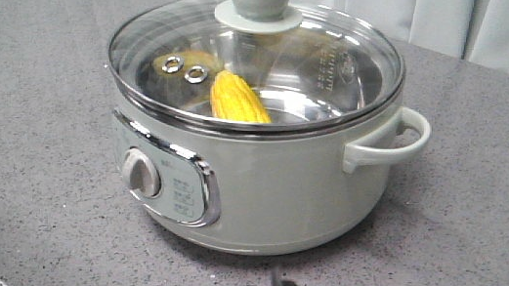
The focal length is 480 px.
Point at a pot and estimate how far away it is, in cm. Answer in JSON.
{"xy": [283, 185], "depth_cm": 33.8}
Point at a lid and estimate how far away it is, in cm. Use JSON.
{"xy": [170, 55], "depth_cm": 44.4}
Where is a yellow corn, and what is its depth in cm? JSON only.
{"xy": [235, 102], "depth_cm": 42.7}
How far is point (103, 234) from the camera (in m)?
0.43
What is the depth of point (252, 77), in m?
0.50
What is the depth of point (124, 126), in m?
0.36
